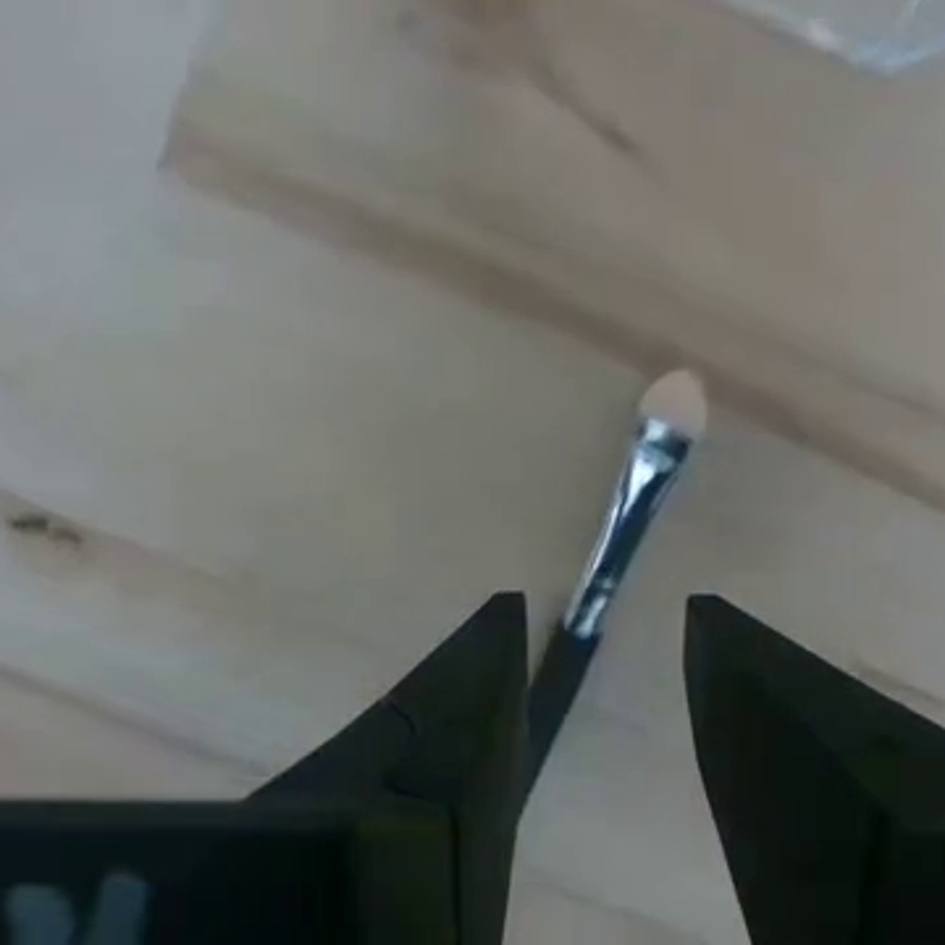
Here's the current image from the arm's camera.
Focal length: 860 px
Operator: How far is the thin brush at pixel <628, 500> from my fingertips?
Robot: It's 0.017 meters.
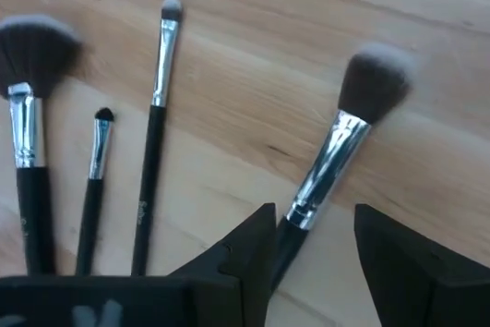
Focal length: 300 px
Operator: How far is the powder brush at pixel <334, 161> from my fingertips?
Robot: It's 0.021 meters.
